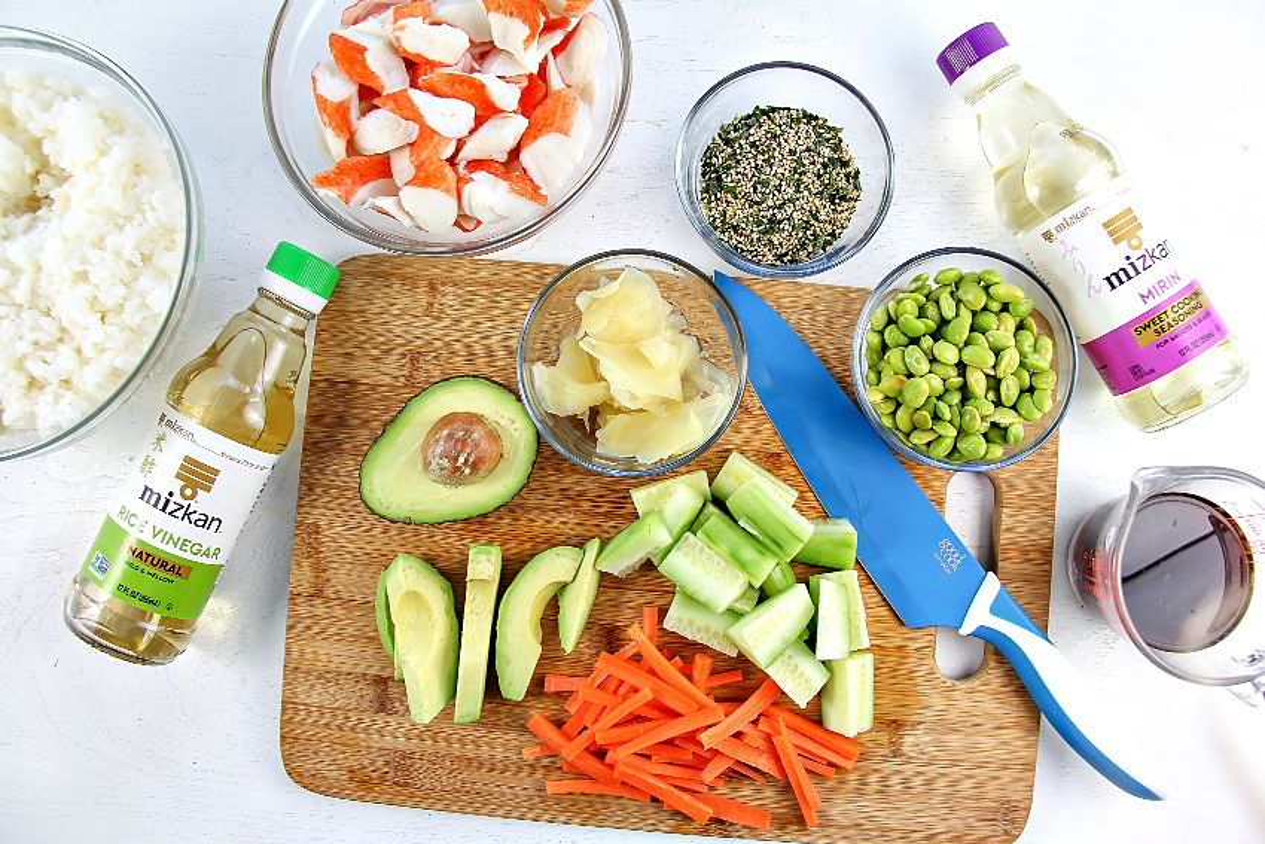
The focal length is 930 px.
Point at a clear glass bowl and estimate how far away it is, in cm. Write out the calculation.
Location: (567, 320)
Edges: (526, 404), (725, 296)
Span in the image = sqrt((725 - 526)^2 + (404 - 296)^2) = 226 px
Real span ≈ 10.9 cm
Depth = focal length * real span / span in the image = 930 * 10.9 / 226 = 44.9 cm
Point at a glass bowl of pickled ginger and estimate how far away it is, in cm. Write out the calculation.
Location: (633, 362)
Edges: (520, 356), (746, 371)
Span in the image = sqrt((746 - 520)^2 + (371 - 356)^2) = 226 px
Real span ≈ 10.4 cm
Depth = focal length * real span / span in the image = 930 * 10.4 / 226 = 42.8 cm
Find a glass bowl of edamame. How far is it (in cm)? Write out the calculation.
Location: (965, 360)
Edges: (887, 277), (1042, 444)
Span in the image = sqrt((1042 - 887)^2 + (444 - 277)^2) = 228 px
Real span ≈ 10.2 cm
Depth = focal length * real span / span in the image = 930 * 10.2 / 228 = 41.6 cm
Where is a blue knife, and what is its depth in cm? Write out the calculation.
Location: (911, 536)
Edges: (715, 277), (1139, 795)
Span in the image = sqrt((1139 - 715)^2 + (795 - 277)^2) = 669 px
Real span ≈ 32.9 cm
Depth = focal length * real span / span in the image = 930 * 32.9 / 669 = 45.7 cm
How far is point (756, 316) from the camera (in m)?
0.46
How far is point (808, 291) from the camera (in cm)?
46.9
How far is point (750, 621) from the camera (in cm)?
43.9
